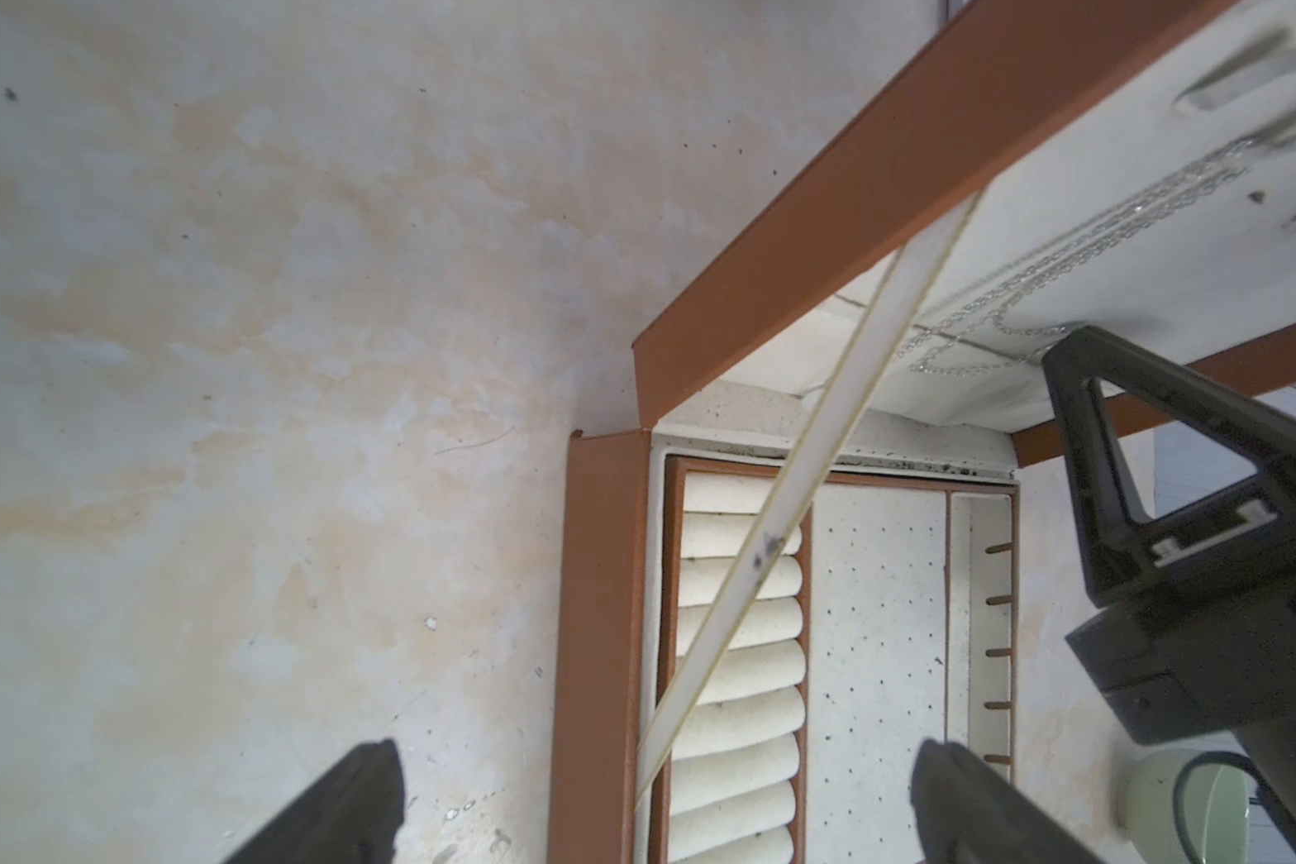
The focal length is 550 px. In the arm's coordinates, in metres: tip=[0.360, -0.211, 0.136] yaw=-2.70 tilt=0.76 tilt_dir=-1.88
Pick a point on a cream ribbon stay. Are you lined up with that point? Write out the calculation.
Cream ribbon stay: pixel (817, 477)
Spot straight below the gripper: (455, 614)
Gap right in the image ≈ 0.044 m
Gap up in the image ≈ 0.044 m
Image right, in the arm's axes = (cos(yaw), sin(yaw)) = (cos(-2.70), sin(-2.70)) = (-0.904, -0.427)
Image up, in the arm's axes = (-sin(yaw), cos(yaw)) = (0.427, -0.904)
Move = gap right × image right + gap up × image up = 0.044 × (-0.904, -0.427) + 0.044 × (0.427, -0.904) = (-0.021, -0.059) m
New position = tip + move = (0.360, -0.211) + (-0.021, -0.059) = (0.339, -0.270) m
Length of the move = √((-0.021)² + (-0.059)²) = 0.063 m
Lined up (within 0.02 m)? 0.063 ≥ 0.02, so no
